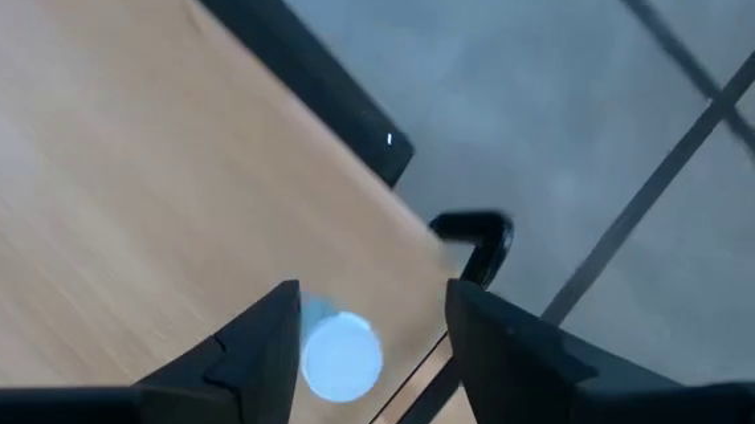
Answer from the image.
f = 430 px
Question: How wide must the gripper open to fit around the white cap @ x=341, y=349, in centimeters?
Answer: 2.6 cm

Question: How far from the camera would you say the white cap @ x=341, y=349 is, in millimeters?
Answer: 136 mm

